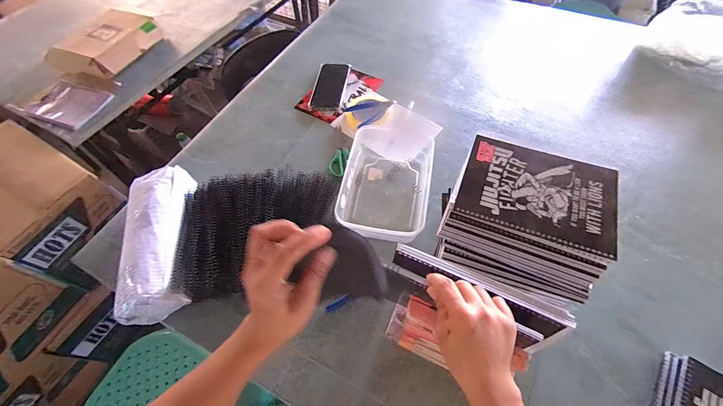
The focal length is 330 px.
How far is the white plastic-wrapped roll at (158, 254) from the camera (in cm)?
57.0
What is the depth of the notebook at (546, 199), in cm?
44.2
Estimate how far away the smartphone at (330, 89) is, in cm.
81.2
